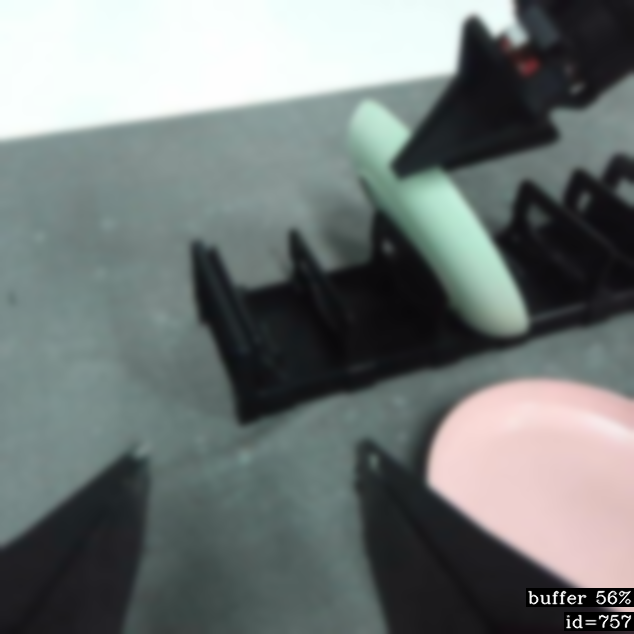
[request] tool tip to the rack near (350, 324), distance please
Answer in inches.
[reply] 11.6 inches
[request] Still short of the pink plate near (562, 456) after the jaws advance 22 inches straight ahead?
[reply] no
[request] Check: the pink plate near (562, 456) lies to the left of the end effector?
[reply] no
